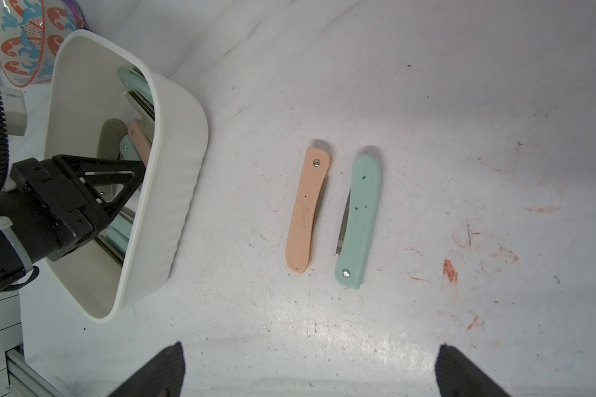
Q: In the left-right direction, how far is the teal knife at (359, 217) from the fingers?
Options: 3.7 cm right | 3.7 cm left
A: 3.7 cm right
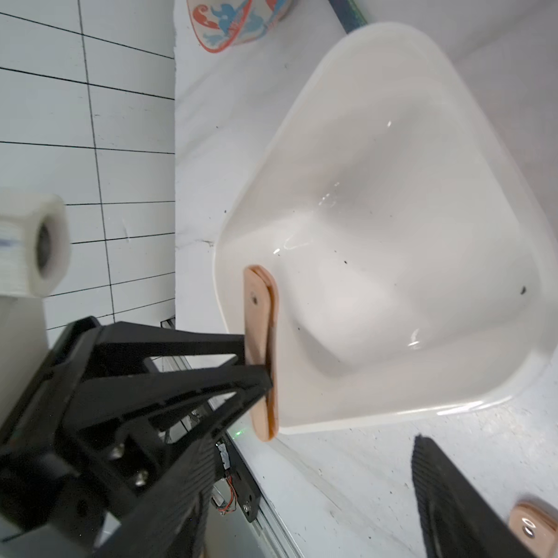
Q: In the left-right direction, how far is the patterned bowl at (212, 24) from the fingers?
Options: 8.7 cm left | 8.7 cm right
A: 8.7 cm left
